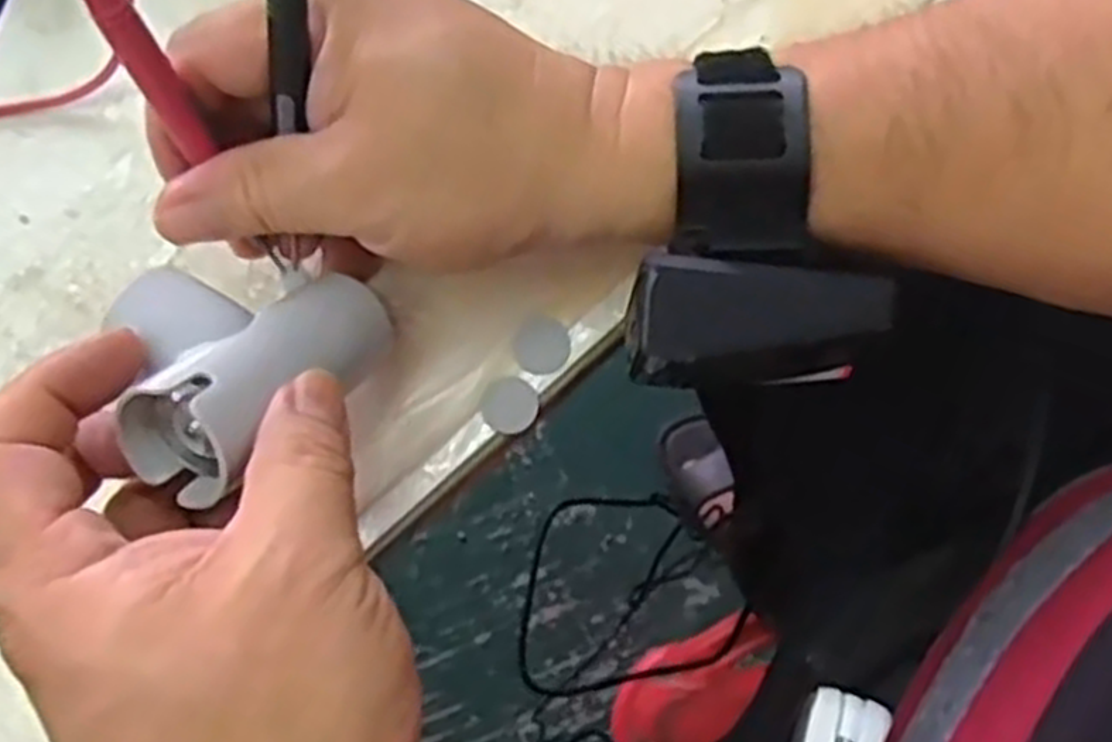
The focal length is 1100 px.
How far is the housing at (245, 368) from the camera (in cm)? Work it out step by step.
Edges: (106, 327), (393, 328)
Real size ~ 7.8 cm
Apparent size = sqrt((393 - 106)**2 + (328 - 327)**2) = 287 px
Depth = focal length * real size / apparent size = 1100 * 7.8 / 287 = 29.9 cm
